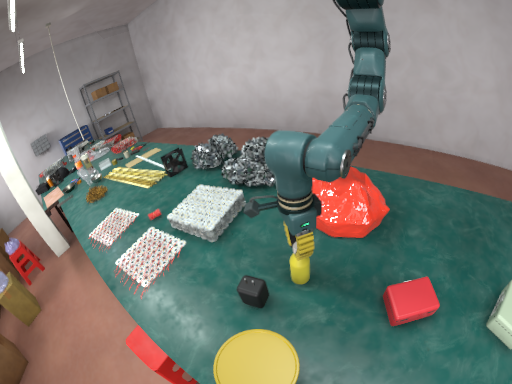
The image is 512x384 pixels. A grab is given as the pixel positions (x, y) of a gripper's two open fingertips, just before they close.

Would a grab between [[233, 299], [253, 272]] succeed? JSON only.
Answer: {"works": true}

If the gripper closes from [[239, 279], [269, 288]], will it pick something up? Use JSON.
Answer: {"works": true}

